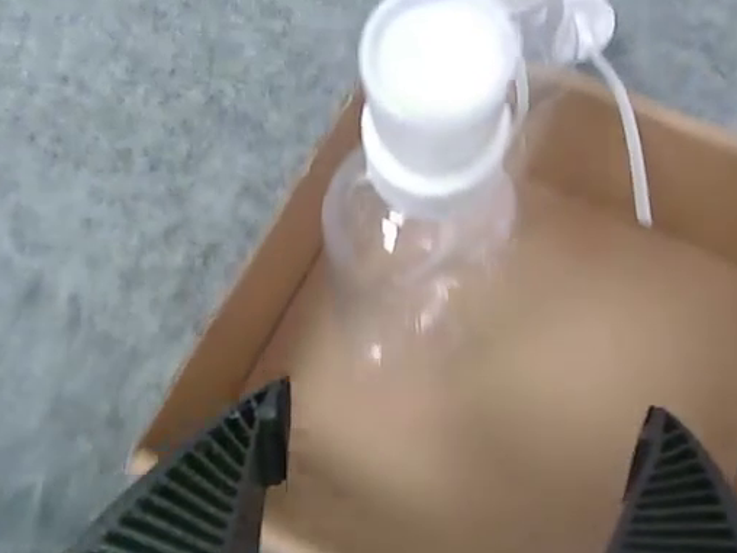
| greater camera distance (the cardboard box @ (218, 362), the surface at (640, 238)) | surface at (640, 238) |
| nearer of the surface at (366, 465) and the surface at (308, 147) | surface at (366, 465) |
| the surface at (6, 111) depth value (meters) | 0.30 |
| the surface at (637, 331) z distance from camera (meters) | 0.26 |
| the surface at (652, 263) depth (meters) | 0.27 |
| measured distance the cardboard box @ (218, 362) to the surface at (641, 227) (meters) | 0.18 |
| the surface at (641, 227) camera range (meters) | 0.27 |
